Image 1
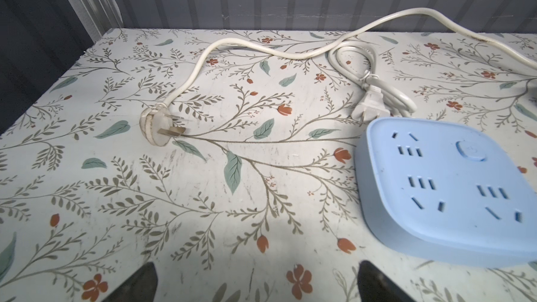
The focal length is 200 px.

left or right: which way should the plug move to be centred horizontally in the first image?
left

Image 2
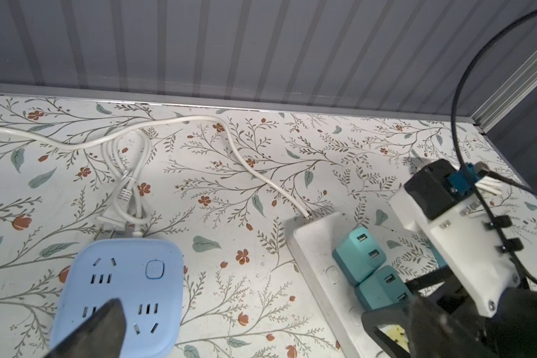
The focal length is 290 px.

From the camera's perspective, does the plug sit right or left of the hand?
right

